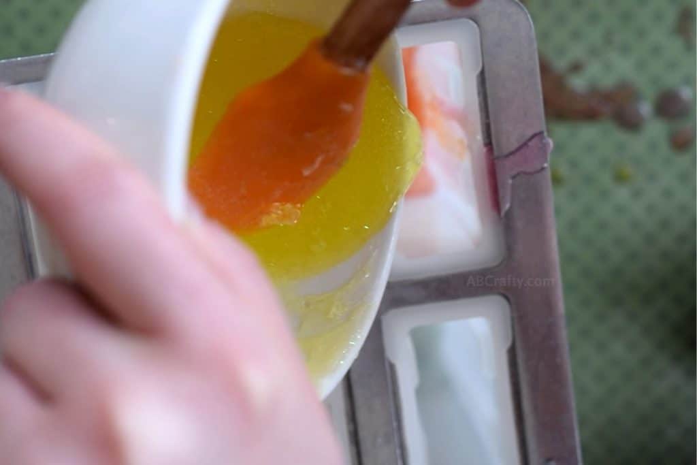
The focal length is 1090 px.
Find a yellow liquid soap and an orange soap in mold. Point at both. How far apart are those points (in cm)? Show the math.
Yellow liquid soap: at (333, 201), depth ≈ 32.0 cm
Orange soap in mold: at (443, 157), depth ≈ 36.1 cm
Difference across the image ≈ 3.9 cm
Depth difference = 36.1 - 32.0 = 4.1 cm
Distance = sqrt(difference across the image^2 + depth difference^2) = sqrt(3.9^2 + 4.1^2) = 5.7 cm
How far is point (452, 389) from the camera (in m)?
0.38
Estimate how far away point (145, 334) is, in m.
0.23
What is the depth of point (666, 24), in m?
0.50
